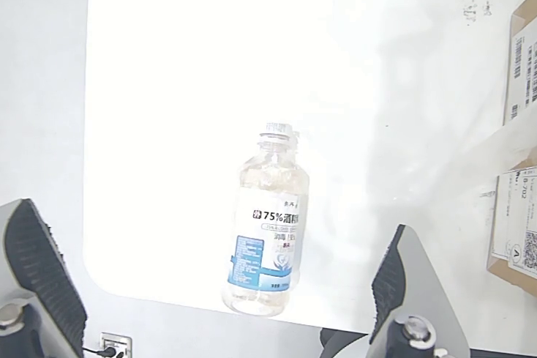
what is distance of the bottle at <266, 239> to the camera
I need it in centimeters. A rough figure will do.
Depth: 31cm.
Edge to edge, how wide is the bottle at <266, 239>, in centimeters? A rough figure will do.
7cm wide.
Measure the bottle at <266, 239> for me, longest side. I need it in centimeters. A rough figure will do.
It's about 18cm long.
